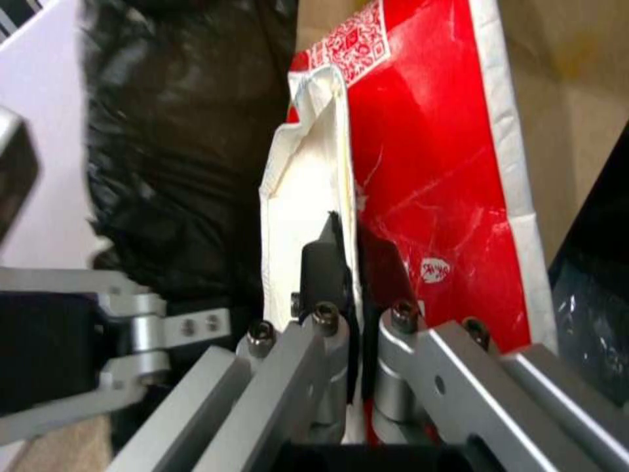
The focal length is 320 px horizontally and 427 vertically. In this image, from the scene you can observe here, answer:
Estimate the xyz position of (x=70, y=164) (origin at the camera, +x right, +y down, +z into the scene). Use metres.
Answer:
(-0.472, -0.103, 0.609)

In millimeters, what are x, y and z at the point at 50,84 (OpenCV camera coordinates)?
(-472, -203, 564)

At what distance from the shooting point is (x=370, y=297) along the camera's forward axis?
94 mm

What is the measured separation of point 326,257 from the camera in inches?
4.21

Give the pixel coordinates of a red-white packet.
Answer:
(433,131)

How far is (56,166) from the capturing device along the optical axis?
1.943 feet

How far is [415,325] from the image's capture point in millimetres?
86

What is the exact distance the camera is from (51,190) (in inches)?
23.37

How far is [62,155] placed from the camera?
59.7 cm

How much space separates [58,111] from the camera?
0.58 metres

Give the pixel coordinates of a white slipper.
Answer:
(304,190)

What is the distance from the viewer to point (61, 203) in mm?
609

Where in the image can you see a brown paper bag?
[563, 85]
